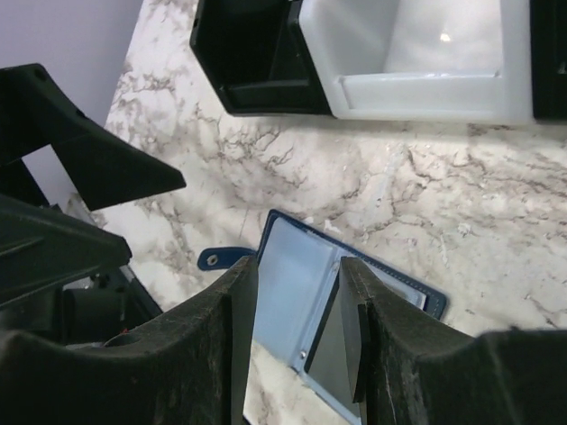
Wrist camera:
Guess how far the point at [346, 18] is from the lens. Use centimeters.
23.4 centimeters

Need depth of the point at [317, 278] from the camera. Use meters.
0.278 meters

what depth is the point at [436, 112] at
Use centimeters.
20.8 centimeters

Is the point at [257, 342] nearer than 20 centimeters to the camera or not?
No

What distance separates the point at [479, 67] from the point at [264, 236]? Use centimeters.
19.8 centimeters

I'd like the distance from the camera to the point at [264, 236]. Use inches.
12.8 inches

